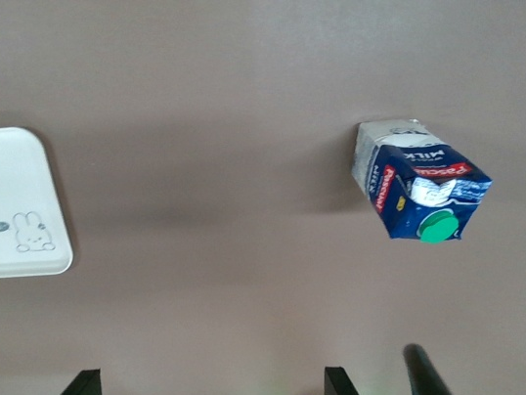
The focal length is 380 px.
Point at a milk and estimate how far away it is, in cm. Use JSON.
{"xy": [416, 181], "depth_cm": 31.3}
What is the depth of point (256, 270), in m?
0.58
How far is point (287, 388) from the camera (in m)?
0.68
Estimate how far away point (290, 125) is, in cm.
49.2
